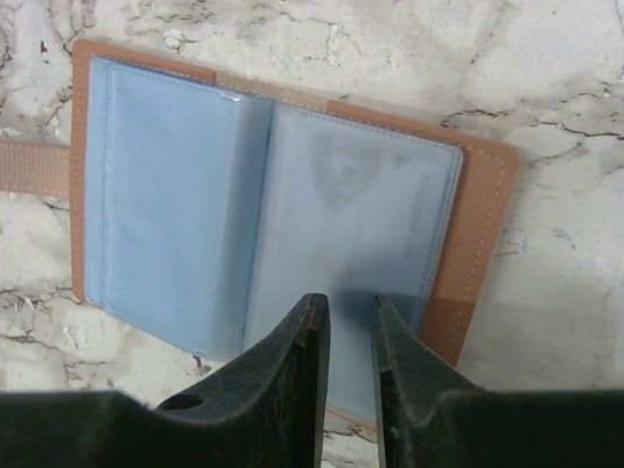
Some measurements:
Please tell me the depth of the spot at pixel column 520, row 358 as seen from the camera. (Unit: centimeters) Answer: 14.6 centimeters
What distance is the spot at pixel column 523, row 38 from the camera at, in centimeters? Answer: 12.8 centimeters
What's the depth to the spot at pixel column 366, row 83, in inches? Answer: 5.9 inches
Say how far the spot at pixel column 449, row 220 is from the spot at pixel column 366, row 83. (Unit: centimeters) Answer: 4.8 centimeters
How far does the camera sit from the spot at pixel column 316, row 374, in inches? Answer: 4.5 inches
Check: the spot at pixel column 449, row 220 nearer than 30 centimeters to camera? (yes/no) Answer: Yes
